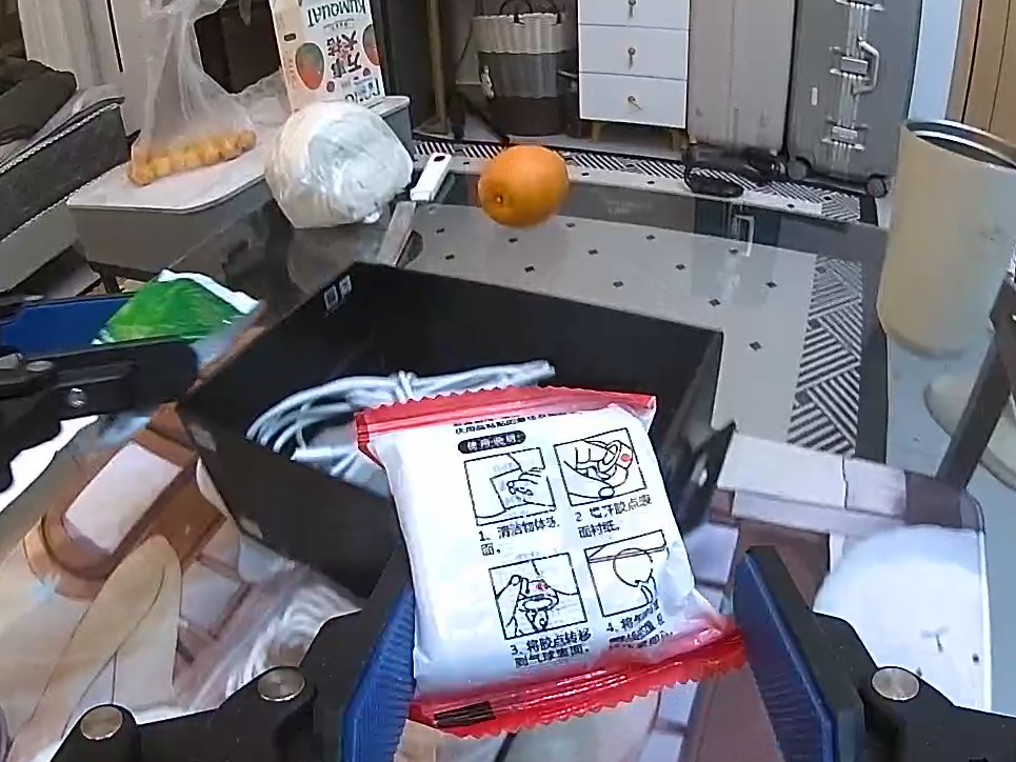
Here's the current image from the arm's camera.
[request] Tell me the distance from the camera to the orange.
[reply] Around 45 cm
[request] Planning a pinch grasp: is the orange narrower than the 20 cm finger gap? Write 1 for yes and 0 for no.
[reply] 1
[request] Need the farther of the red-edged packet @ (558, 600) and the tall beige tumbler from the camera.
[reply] The tall beige tumbler
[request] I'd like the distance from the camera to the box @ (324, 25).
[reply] Around 100 cm
